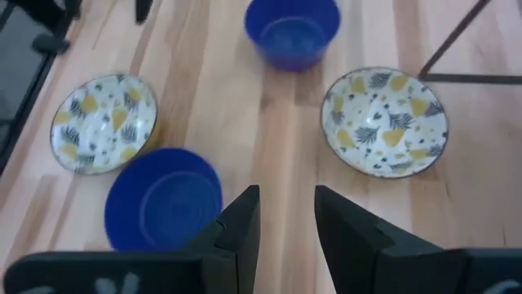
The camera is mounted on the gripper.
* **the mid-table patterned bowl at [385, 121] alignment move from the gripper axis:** 12.8 centimeters to the right and 2.1 centimeters down
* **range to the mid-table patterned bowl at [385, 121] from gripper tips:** 23.5 centimeters
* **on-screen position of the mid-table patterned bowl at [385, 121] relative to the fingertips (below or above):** above
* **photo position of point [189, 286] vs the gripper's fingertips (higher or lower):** lower
